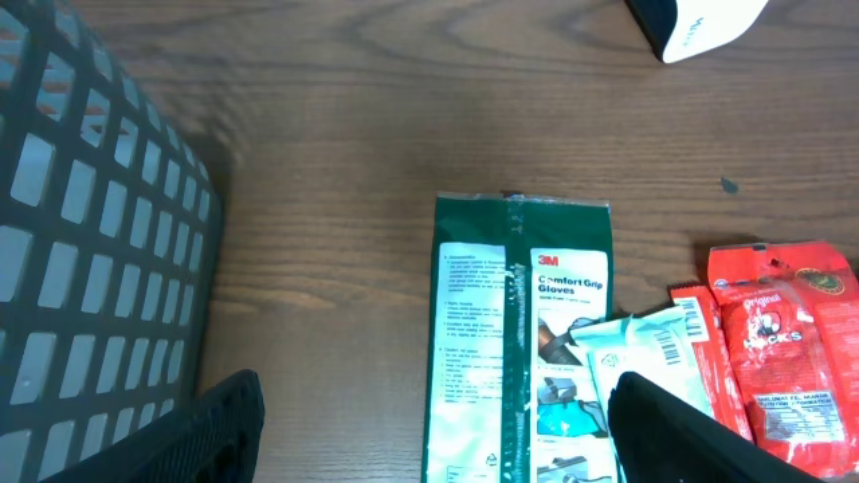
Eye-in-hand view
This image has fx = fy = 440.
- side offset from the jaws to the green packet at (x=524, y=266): right 2.7in
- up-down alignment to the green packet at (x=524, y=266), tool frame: down 3.5in
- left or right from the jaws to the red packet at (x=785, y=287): right
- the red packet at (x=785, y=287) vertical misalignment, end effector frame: down 3.5in
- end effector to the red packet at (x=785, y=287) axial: 7.4in
